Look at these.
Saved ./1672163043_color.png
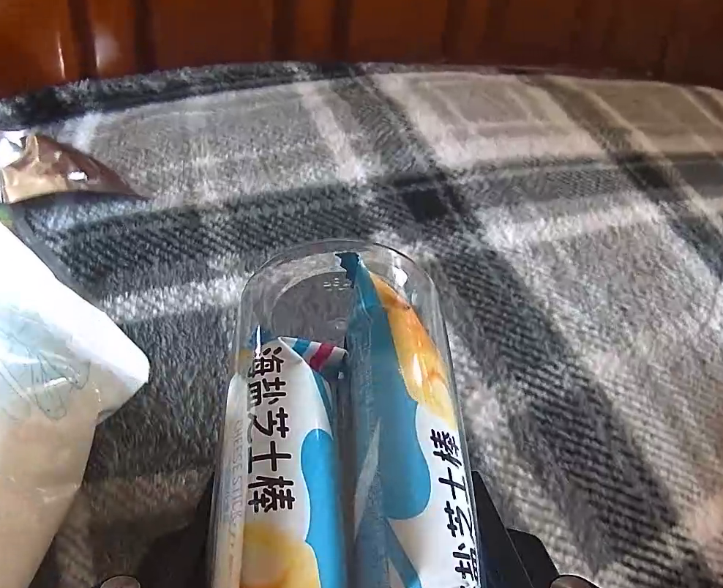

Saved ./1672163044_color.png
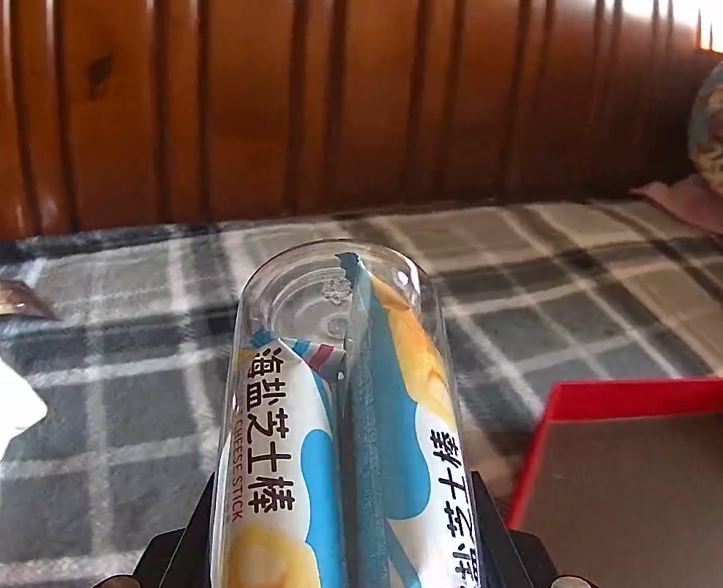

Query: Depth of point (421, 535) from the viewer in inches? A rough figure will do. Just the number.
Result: 3
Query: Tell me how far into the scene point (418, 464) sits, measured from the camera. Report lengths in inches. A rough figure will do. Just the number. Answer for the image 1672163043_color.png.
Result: 3
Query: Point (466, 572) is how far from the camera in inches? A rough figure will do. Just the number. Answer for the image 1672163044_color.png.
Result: 3
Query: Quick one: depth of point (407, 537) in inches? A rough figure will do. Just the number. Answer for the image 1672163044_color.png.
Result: 3
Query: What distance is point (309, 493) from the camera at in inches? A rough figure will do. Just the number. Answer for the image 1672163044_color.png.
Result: 3
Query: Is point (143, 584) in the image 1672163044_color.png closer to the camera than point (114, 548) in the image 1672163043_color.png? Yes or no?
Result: yes
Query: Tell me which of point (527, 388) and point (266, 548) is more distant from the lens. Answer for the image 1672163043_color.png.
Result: point (527, 388)
